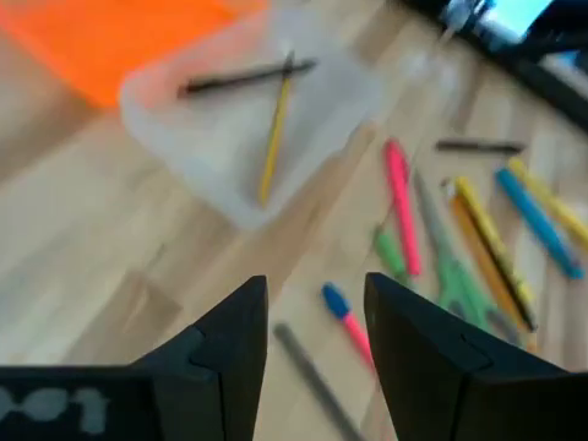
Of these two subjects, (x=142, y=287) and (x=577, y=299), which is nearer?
(x=142, y=287)

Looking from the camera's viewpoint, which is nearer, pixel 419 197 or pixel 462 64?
pixel 419 197

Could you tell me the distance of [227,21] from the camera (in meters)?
0.386

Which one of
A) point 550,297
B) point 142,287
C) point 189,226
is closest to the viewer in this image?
point 142,287

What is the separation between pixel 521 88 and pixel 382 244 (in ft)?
1.418

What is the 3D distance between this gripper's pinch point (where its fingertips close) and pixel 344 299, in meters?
0.173

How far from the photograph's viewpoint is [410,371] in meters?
0.078

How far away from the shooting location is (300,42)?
1.274 ft

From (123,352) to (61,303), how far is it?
0.043 m

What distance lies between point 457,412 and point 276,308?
0.204 metres

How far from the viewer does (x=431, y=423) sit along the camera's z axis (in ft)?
0.232

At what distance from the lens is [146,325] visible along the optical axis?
8.80 inches

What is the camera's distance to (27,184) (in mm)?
236

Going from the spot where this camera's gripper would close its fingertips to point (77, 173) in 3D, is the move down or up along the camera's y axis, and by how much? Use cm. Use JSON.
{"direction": "up", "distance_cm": 5.1}

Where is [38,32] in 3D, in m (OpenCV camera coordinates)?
(-0.190, -0.140, 0.289)

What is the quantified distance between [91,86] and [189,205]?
0.115 metres

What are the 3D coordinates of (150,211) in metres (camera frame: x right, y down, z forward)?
(-0.095, -0.006, 0.259)

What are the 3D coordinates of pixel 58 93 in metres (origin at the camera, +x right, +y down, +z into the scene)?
(-0.167, -0.090, 0.276)

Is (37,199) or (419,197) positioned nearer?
(37,199)

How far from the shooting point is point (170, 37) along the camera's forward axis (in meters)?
0.344

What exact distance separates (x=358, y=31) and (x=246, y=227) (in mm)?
336

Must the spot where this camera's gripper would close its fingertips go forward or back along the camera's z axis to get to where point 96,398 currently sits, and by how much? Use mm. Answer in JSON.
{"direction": "back", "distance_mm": 76}

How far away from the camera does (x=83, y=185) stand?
250 millimetres

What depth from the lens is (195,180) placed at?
28.1 centimetres

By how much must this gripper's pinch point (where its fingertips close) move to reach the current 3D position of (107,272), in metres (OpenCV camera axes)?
(-0.117, 0.010, 0.120)

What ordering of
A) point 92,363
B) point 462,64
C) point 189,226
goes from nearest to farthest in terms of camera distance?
point 92,363, point 189,226, point 462,64

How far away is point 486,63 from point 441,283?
415mm
